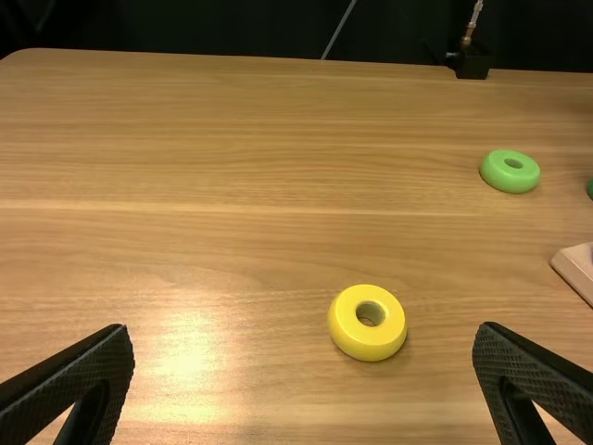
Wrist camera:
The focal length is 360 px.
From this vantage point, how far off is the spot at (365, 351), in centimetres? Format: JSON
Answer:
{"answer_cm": 20.6}
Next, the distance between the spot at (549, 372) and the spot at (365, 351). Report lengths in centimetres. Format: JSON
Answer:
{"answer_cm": 15.0}
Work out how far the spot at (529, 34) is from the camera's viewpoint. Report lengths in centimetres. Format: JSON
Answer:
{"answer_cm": 59.9}
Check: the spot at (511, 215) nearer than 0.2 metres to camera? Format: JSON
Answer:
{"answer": false}
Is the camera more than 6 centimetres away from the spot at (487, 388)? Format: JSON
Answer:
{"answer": true}
